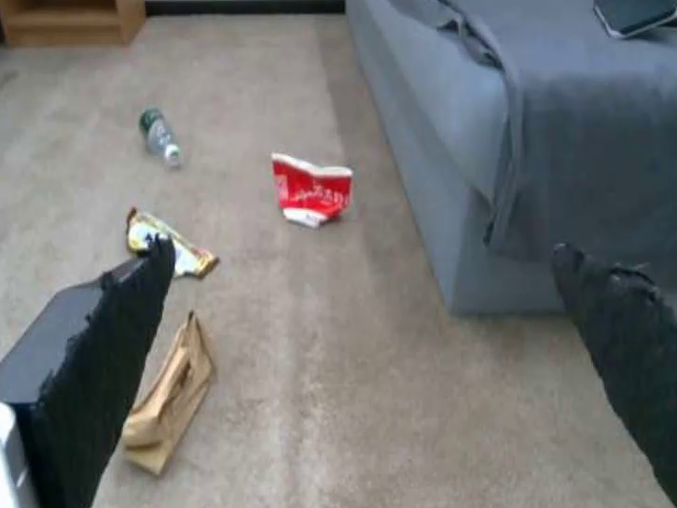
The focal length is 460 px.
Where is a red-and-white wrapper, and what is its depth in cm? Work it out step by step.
Location: (310, 190)
Edge pixels: (275, 186), (351, 201)
Size in the image = √((351 - 275)² + (201 - 186)²) = 77 px
Real size ≈ 15.6 cm
Depth = focal length × real size / size in the image = 460 × 15.6 / 77 = 93.2 cm
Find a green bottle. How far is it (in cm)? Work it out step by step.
Location: (158, 134)
Edge pixels: (144, 110), (173, 167)
Size in the image = √((173 - 144)² + (167 - 110)²) = 64 px
Real size ≈ 14.1 cm
Depth = focal length × real size / size in the image = 460 × 14.1 / 64 = 101.3 cm
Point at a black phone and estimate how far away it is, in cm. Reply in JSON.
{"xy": [637, 7], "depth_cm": 63.7}
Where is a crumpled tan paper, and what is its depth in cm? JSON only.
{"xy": [171, 391], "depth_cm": 52.6}
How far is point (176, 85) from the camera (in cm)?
134.5
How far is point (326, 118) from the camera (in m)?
1.22
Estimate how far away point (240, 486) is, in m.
0.52
